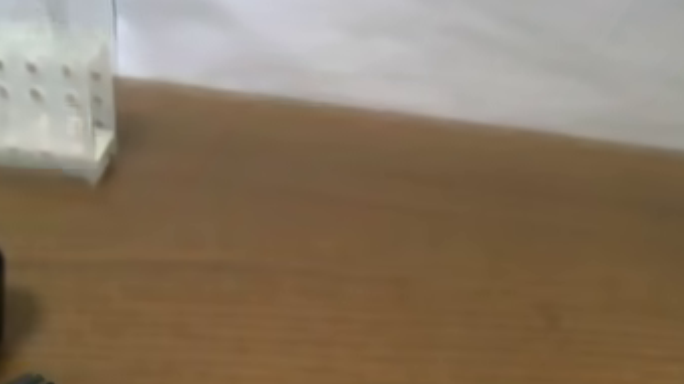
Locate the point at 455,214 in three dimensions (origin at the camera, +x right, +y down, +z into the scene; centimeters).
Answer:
(8.5, 1.7, 48.5)

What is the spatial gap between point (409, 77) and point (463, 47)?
58 millimetres

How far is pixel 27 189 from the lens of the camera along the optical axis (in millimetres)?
449

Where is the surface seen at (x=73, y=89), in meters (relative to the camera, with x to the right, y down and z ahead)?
(-0.171, -0.065, 0.434)

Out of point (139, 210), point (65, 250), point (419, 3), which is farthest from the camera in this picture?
point (419, 3)

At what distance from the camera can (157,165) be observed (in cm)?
49.5

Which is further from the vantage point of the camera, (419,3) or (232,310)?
(419,3)

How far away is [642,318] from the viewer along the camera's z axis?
0.403 metres

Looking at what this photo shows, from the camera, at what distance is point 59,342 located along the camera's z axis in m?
0.332

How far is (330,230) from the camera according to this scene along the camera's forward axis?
447 millimetres

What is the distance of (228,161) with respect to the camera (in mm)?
513

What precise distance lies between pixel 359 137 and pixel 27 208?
26.6cm

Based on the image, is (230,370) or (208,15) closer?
(230,370)

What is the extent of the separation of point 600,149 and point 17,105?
1.620 feet

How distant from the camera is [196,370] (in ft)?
1.067

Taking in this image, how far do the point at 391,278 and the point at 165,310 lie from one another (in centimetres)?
13.5

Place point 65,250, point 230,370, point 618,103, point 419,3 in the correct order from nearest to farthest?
point 230,370 < point 65,250 < point 419,3 < point 618,103

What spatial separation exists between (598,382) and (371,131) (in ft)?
1.020

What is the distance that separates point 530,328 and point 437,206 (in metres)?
0.137

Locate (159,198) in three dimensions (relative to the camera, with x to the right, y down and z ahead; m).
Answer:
(-0.123, 0.005, 0.458)

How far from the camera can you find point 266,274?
0.398 m

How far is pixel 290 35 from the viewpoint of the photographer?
0.608 meters
